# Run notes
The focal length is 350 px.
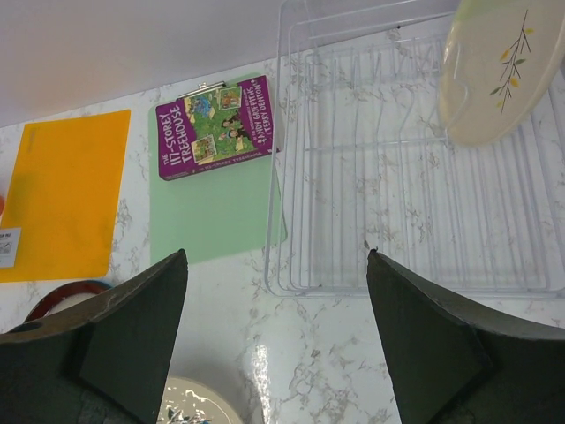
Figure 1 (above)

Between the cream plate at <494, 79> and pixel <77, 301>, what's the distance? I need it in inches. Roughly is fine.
approx. 25 in

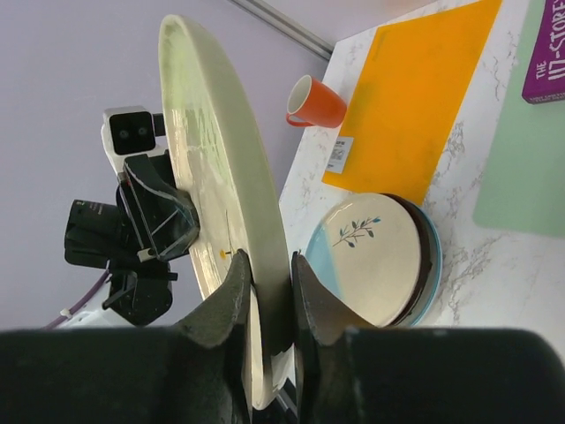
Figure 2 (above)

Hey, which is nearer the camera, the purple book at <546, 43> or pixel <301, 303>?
pixel <301, 303>

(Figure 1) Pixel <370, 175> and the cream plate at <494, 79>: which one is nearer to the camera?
the cream plate at <494, 79>

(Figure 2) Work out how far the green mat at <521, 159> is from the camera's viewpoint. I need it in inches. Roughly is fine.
approx. 15 in

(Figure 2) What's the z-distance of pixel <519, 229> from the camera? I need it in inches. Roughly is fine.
approx. 14 in

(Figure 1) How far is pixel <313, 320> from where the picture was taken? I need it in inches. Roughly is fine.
approx. 17 in

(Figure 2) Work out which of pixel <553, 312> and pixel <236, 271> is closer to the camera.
pixel <236, 271>

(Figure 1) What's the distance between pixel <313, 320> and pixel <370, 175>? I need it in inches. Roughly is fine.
approx. 8 in

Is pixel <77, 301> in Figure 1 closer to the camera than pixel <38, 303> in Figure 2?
yes

